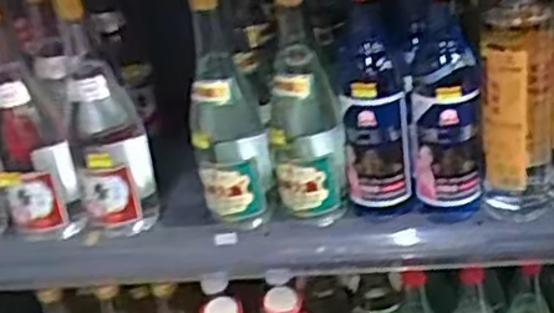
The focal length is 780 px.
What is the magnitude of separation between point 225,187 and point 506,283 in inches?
14.79

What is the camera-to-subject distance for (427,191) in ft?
2.487

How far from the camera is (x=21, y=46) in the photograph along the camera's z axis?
878 mm

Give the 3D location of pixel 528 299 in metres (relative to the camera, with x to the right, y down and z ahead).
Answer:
(0.283, 0.162, 0.846)

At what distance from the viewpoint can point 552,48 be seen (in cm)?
68.9

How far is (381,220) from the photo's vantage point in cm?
77.5

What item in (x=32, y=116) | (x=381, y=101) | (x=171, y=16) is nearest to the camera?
(x=381, y=101)

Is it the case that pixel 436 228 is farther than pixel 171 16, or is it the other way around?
pixel 171 16

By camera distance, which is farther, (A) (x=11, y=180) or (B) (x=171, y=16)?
(B) (x=171, y=16)

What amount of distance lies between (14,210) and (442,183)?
43.3 centimetres

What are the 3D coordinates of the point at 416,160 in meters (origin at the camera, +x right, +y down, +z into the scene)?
(0.134, 0.003, 0.743)

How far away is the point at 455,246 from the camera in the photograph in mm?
768

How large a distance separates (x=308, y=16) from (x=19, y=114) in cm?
31.2

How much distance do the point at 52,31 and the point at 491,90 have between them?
0.450 m

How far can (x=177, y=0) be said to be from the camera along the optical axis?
91.2cm

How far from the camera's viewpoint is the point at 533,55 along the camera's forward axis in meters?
0.683

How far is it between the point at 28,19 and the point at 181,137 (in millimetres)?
208

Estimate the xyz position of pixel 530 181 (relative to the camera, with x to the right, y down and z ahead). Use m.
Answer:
(0.252, 0.024, 0.748)

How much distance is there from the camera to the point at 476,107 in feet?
2.324

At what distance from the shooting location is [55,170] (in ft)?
2.955

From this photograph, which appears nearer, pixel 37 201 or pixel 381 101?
pixel 381 101

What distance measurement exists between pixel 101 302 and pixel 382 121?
429 millimetres

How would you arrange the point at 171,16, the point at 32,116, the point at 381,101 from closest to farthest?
the point at 381,101 → the point at 32,116 → the point at 171,16
